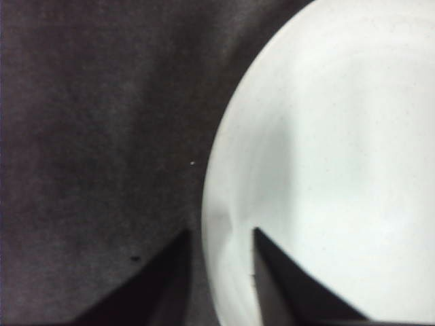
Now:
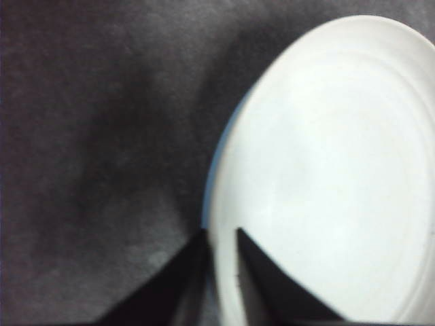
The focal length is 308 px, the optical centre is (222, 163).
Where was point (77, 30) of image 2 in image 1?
out of view
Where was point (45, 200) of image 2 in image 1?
out of view
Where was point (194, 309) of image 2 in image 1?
on the gripper
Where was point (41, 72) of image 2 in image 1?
out of view
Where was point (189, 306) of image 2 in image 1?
on the gripper
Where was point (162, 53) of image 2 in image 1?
out of view
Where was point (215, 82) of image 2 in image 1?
out of view
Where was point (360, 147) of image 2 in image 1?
out of view
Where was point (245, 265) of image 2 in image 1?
on the gripper
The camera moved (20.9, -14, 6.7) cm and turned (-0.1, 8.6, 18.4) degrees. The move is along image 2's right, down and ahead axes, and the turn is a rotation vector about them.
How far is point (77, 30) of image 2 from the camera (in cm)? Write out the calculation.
In image 1: out of view, so can't triangulate
Depth by eye ≈ 14.3 cm
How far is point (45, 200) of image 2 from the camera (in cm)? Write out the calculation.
In image 1: out of view, so can't triangulate
Depth by eye ≈ 13.5 cm
